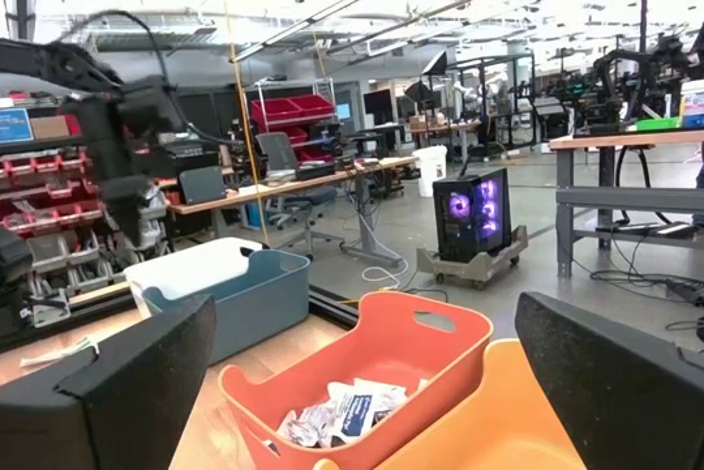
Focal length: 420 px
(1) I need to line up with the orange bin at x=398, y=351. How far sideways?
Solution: Right 67 mm.
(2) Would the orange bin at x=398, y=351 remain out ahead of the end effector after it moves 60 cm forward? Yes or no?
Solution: No.
